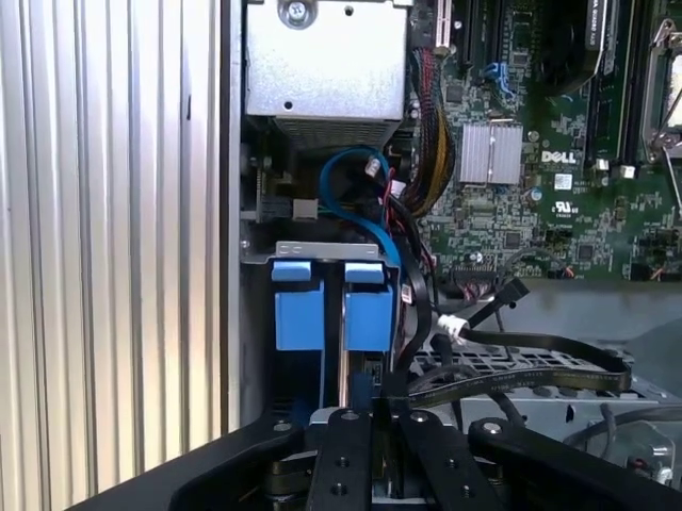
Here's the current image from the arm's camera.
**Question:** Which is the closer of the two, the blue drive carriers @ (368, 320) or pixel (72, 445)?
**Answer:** the blue drive carriers @ (368, 320)

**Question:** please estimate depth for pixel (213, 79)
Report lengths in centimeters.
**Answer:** about 32.4 centimeters

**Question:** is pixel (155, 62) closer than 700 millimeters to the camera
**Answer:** yes

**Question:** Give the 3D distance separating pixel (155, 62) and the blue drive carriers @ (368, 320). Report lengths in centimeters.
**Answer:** about 27.2 centimeters

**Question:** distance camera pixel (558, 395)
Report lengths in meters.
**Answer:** about 0.256 meters

